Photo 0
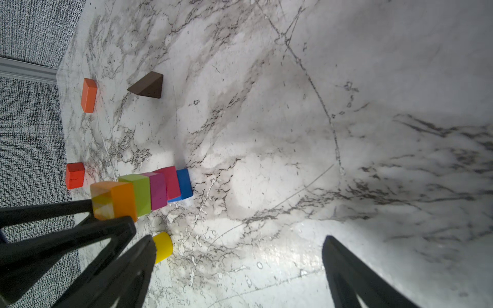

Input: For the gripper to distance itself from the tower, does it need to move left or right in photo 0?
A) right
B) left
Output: A) right
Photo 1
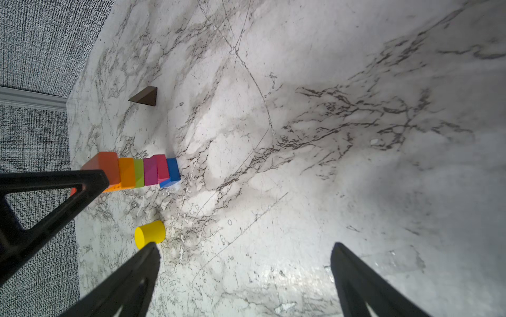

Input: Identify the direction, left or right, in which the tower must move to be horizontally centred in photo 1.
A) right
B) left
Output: A) right
